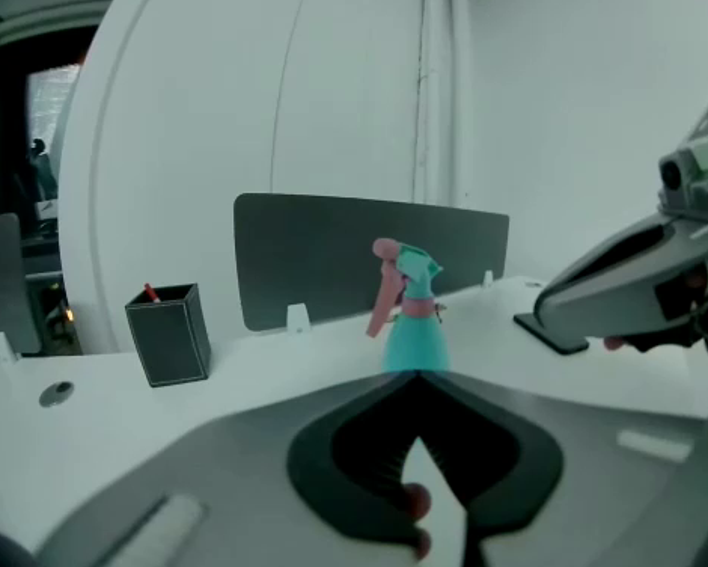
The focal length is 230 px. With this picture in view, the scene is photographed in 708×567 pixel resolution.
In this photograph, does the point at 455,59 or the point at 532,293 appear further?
the point at 455,59

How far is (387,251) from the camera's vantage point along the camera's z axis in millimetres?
158

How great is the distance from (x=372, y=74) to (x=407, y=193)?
1.453 feet

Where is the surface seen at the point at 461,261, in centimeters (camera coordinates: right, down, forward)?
(30.0, -5.8, 58.6)

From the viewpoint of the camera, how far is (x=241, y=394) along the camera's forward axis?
27.8 centimetres

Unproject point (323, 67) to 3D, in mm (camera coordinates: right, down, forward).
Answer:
(-130, -634, 518)

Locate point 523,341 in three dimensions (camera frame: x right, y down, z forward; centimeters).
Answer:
(30.2, 11.7, 33.9)

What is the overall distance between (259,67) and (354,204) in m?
0.499

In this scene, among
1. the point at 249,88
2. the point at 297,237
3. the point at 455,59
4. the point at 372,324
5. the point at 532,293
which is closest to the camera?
the point at 372,324

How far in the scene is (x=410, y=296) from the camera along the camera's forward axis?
193mm

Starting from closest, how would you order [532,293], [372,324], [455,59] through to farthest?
1. [372,324]
2. [532,293]
3. [455,59]

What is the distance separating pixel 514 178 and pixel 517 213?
14.0 cm

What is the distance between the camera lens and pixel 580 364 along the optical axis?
0.799ft

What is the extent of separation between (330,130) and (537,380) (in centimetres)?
76.4

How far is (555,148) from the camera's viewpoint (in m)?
0.513

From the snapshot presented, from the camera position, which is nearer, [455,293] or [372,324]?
[372,324]

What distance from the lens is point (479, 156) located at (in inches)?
29.82

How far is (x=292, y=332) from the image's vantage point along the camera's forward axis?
42.2 cm

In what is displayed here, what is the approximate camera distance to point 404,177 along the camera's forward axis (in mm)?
747

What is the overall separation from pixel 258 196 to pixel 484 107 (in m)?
0.963

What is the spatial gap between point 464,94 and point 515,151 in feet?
1.154

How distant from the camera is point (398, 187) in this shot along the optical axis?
74.8 cm
